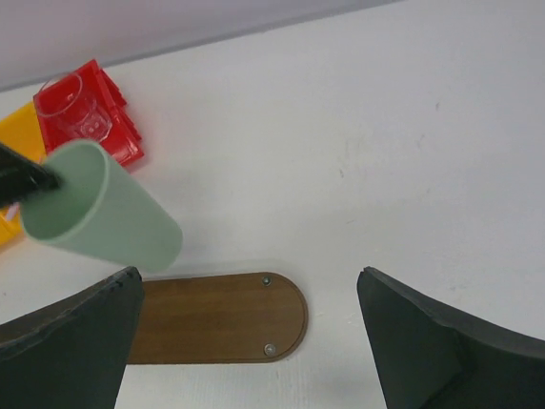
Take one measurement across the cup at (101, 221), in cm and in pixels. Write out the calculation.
Actual size ≈ 7.7 cm
Endpoints: (92, 256), (118, 163)
Size in the image = sqrt((118 - 92)^2 + (256 - 163)^2) = 97 px
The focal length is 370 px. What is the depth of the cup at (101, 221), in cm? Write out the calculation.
Depth = focal length * actual size / size in the image = 370 * 7.7 / 97 = 29.4 cm
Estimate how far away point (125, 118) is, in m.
0.546
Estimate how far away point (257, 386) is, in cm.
41.1
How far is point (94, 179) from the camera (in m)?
0.322
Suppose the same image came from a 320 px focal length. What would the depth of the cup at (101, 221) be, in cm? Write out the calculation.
Depth = focal length * actual size / size in the image = 320 * 7.7 / 97 = 25.4 cm
